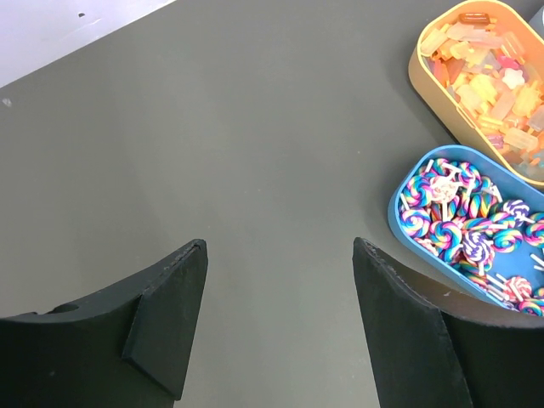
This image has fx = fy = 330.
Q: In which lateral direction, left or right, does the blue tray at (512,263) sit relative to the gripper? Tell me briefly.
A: Looks like right.
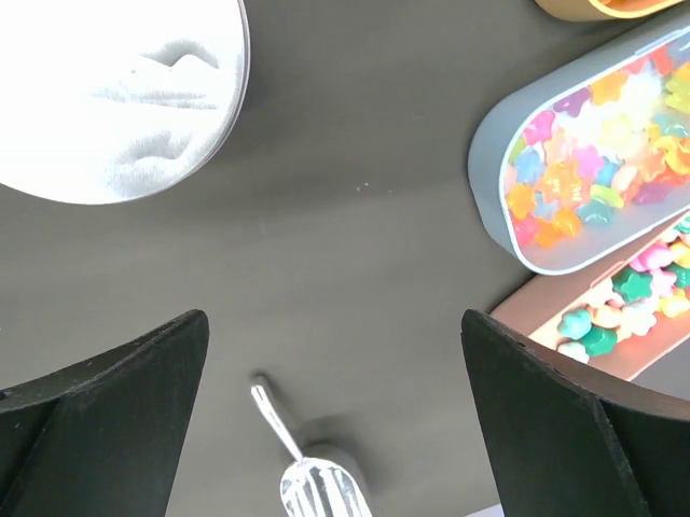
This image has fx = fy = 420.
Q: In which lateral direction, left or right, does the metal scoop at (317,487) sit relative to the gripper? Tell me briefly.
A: Looks like left.
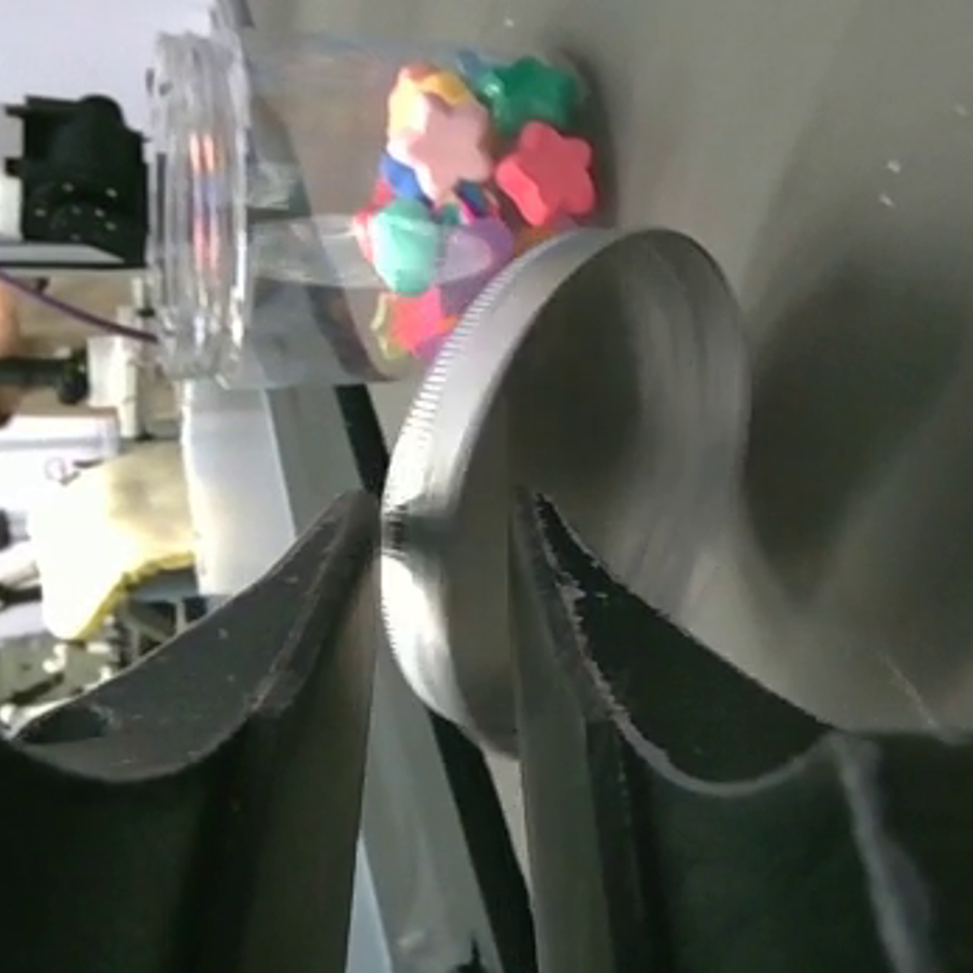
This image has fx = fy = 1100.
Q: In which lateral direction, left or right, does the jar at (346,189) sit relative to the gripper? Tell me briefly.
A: Looks like left.
